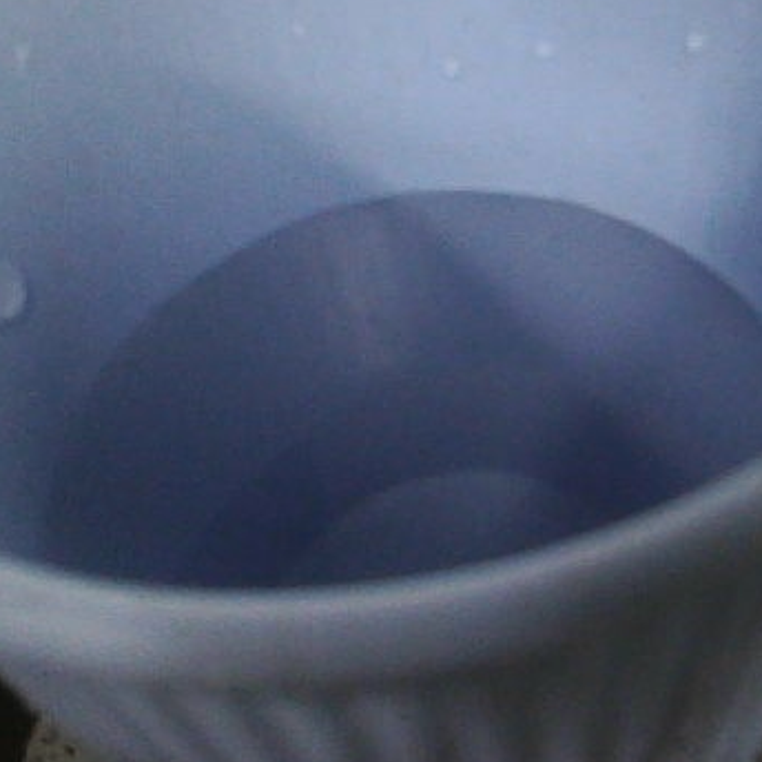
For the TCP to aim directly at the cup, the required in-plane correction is 1 cm left and 5 cm up.
